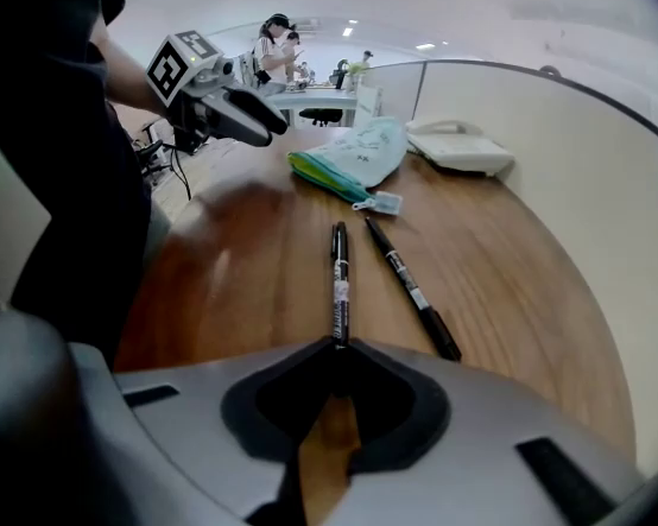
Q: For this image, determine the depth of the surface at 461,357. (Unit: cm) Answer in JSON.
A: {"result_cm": 10.0}
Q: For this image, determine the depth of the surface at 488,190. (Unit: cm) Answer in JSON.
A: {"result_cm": 24.8}
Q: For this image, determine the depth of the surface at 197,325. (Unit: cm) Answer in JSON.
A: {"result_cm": 12.0}
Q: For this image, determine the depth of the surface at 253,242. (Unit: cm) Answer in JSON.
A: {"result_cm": 16.9}
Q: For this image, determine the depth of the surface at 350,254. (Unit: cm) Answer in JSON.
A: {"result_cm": 16.0}
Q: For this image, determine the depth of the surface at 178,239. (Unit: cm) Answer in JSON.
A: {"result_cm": 17.3}
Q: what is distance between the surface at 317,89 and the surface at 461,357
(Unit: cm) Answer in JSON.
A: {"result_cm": 227.1}
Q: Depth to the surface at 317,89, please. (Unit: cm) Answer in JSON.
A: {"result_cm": 138.8}
